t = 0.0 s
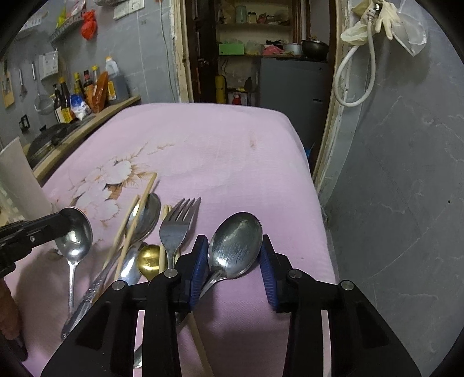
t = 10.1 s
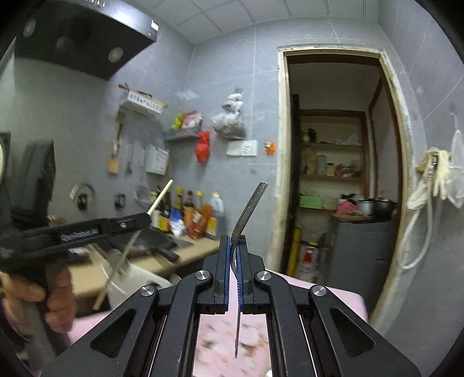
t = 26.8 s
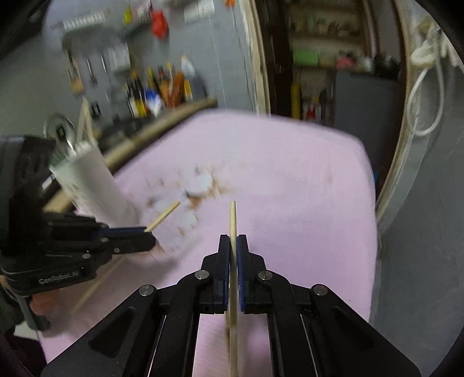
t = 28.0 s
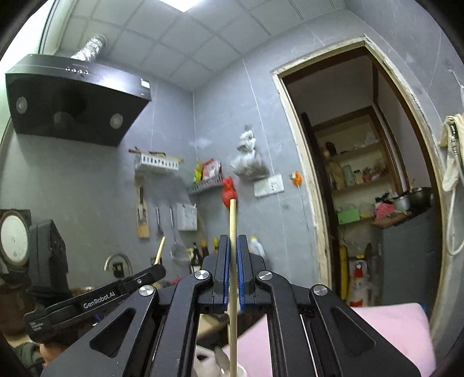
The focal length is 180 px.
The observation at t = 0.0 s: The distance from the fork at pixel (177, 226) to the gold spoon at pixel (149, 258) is 3 cm.
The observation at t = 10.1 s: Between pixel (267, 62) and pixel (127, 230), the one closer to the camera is pixel (127, 230).
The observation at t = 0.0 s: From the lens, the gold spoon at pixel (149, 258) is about 12 cm away.
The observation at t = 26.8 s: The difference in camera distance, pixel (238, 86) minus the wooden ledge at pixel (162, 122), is 10 cm.
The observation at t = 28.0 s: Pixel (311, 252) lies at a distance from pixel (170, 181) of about 93 cm.
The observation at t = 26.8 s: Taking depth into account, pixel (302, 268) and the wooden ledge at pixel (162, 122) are 68 cm apart.
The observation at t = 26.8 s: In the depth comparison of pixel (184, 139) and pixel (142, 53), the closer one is pixel (184, 139).
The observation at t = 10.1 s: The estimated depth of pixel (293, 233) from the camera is 172 cm.
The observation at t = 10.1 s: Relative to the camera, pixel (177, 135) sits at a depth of 106 cm.
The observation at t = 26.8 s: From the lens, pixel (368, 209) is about 18 cm away.
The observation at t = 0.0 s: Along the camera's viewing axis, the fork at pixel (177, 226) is 14 cm out.
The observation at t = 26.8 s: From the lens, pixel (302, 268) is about 15 cm away.
